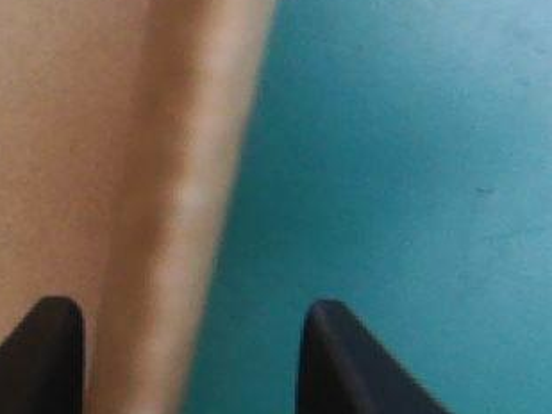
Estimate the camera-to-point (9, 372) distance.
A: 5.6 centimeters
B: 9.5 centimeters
B

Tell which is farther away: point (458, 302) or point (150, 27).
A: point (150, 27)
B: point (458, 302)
B

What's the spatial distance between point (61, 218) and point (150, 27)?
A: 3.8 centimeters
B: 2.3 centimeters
A

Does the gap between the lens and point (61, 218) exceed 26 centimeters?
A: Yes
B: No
B

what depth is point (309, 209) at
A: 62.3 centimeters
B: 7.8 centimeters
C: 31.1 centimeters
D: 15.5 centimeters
D

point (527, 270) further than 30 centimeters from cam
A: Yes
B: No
B

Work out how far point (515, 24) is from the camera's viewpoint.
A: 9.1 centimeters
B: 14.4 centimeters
B

